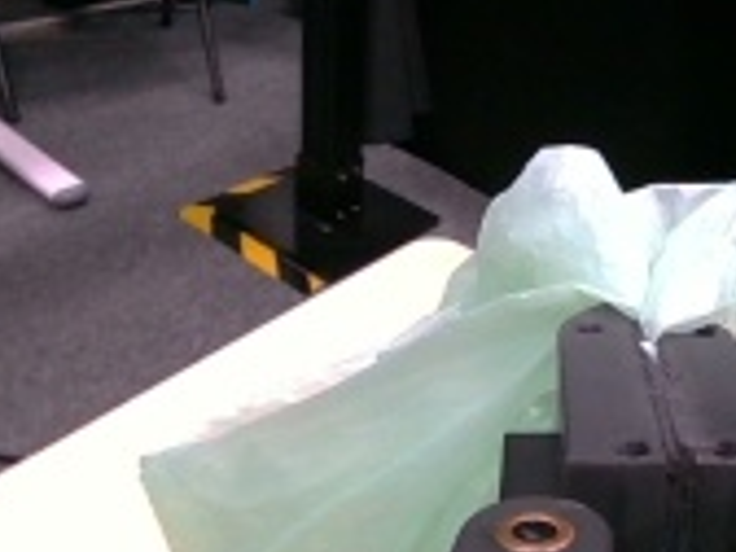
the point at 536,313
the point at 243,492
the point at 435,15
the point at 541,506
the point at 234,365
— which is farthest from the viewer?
the point at 435,15

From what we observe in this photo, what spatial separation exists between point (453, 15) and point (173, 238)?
2.122 ft

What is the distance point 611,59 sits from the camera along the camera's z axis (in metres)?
1.37

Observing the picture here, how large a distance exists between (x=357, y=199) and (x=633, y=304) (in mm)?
1664

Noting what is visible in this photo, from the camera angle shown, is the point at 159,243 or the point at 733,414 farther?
the point at 159,243

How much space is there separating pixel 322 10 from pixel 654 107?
0.57 meters

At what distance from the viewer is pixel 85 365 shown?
152.4 cm

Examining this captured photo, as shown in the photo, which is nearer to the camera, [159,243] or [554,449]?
[554,449]

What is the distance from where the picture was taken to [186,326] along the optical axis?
161.2 centimetres

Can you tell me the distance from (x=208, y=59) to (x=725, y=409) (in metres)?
2.28

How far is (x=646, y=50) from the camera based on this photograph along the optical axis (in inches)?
52.02

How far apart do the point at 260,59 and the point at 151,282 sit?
95.4 centimetres

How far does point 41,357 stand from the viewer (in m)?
1.54

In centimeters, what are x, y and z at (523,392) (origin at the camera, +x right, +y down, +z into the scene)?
(2.2, 1.7, 13.5)

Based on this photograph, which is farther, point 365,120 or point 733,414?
point 365,120

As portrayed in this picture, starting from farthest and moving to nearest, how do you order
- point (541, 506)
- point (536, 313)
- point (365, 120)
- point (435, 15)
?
1. point (365, 120)
2. point (435, 15)
3. point (536, 313)
4. point (541, 506)

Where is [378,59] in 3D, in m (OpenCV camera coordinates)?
(0.026, -0.365, 1.659)

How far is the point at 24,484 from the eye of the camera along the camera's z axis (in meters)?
0.48

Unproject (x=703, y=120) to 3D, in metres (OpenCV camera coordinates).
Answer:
(0.471, -0.222, 1.296)

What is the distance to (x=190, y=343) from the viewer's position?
157.8 centimetres

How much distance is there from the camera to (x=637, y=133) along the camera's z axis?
4.555 ft

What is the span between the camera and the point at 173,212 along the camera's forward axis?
188.9 cm

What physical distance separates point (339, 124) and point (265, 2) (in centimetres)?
116.8
